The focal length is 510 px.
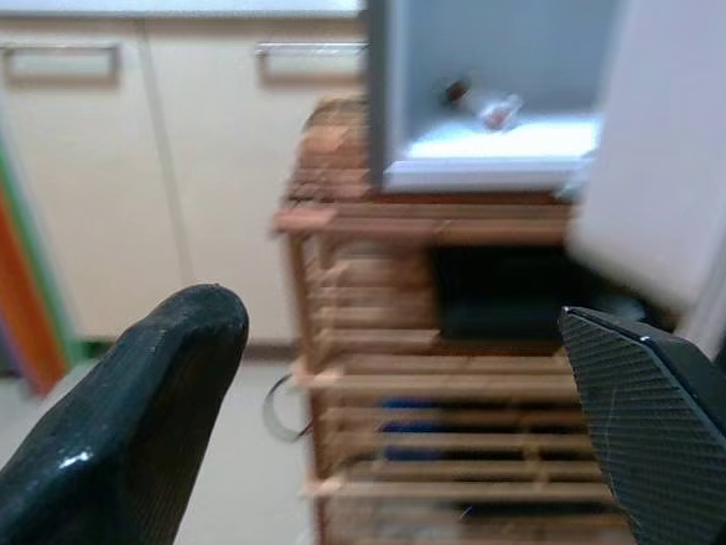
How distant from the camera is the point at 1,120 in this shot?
87.1 cm

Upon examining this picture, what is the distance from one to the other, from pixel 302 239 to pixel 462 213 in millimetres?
150

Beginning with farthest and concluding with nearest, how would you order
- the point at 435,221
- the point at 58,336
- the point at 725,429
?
1. the point at 58,336
2. the point at 435,221
3. the point at 725,429

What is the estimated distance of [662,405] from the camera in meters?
0.071

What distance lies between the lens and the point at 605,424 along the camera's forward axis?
0.286ft

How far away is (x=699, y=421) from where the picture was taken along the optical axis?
64mm

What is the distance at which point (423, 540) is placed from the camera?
0.811 m

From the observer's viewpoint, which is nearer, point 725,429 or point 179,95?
point 725,429

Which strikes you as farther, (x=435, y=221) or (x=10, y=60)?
(x=10, y=60)

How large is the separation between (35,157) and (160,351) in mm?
1032

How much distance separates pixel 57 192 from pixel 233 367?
3.339ft

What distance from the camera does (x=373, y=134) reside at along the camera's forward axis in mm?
469

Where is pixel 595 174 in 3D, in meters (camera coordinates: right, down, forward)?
(0.174, -0.073, 0.374)

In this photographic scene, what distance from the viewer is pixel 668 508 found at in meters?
0.071

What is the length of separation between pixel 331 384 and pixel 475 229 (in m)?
0.235

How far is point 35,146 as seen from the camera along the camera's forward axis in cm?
89.1

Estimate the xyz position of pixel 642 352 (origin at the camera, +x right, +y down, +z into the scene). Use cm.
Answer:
(4.2, 1.2, 7.5)
